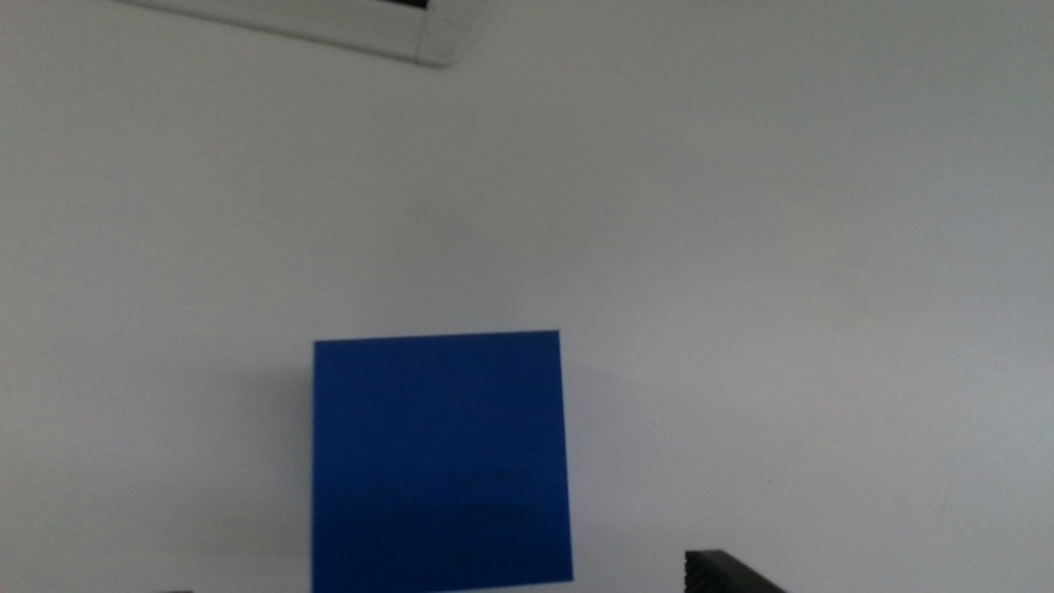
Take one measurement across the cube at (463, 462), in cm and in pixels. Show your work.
Physical size ≈ 4.8 cm
Opposite edges: (313, 469), (565, 458)
Size in the image = sqrt((565 - 313)^2 + (469 - 458)^2) = 252 px
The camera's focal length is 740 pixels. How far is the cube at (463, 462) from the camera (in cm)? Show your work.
Depth = focal length * physical size / size in the image = 740 * 4.8 / 252 = 14.1 cm
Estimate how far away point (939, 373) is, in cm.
19.0
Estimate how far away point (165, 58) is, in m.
0.201
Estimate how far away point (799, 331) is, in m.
0.191
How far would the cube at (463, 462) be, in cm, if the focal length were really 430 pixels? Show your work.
Depth = focal length * physical size / size in the image = 430 * 4.8 / 252 = 8.2 cm
